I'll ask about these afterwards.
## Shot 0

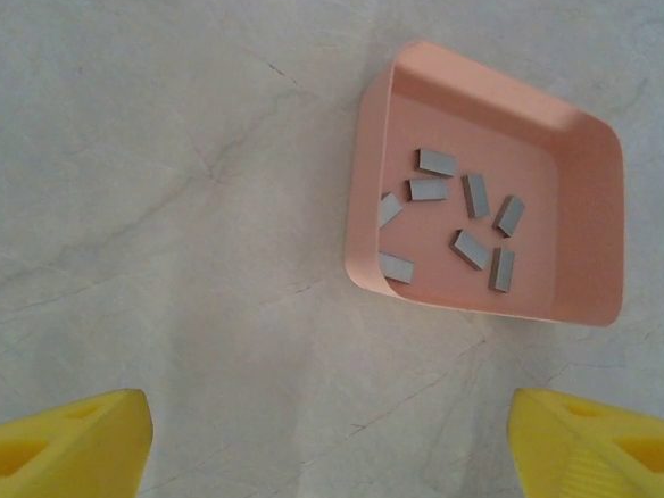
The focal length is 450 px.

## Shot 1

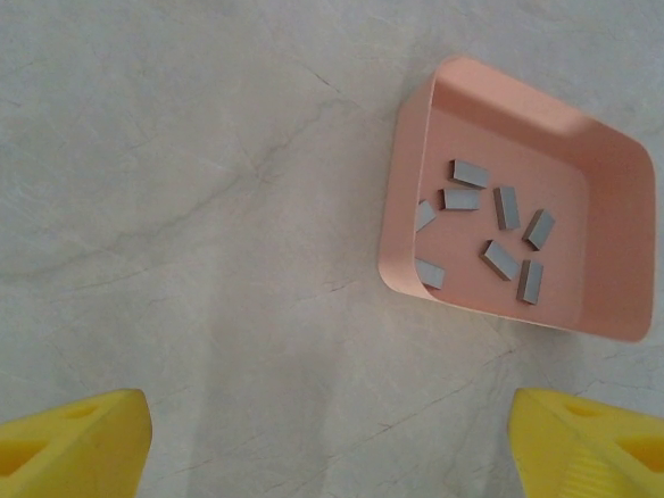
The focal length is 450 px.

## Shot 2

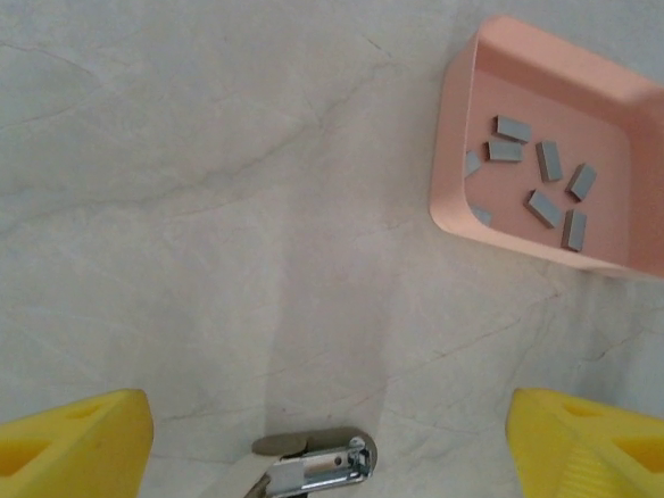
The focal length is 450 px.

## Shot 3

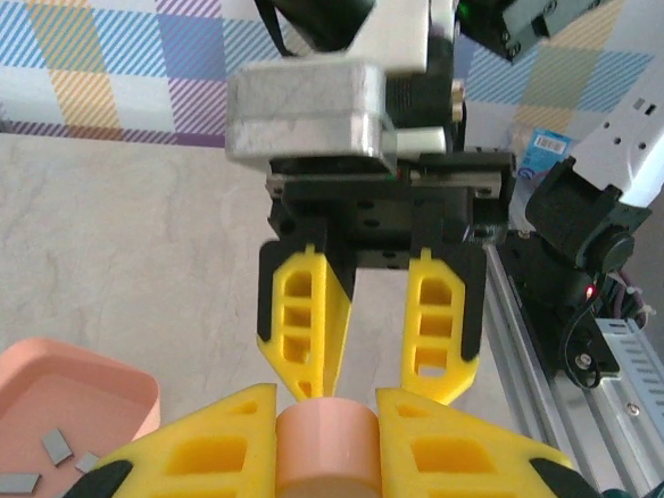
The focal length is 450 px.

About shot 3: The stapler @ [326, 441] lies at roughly eight centimetres from the camera.
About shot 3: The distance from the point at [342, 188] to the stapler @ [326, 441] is ten centimetres.
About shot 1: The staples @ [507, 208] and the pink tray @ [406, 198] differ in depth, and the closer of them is the pink tray.
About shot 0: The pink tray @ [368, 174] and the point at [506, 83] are ten centimetres apart.
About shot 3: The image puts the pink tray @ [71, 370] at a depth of thirty-six centimetres.
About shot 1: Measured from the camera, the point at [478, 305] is twenty-seven centimetres away.
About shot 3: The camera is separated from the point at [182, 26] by sixty-one centimetres.
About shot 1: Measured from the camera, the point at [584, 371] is thirty-one centimetres away.
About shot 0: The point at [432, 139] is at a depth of twenty-seven centimetres.
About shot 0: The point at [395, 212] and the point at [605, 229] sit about fifteen centimetres from each other.
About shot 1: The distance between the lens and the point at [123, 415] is eight centimetres.
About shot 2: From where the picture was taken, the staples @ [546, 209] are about twenty-nine centimetres away.
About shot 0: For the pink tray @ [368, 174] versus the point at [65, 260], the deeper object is the pink tray @ [368, 174].
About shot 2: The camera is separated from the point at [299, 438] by twenty-two centimetres.
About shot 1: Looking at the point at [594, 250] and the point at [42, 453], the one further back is the point at [594, 250].
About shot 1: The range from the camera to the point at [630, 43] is thirty-seven centimetres.
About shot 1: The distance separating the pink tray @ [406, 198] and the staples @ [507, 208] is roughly ten centimetres.
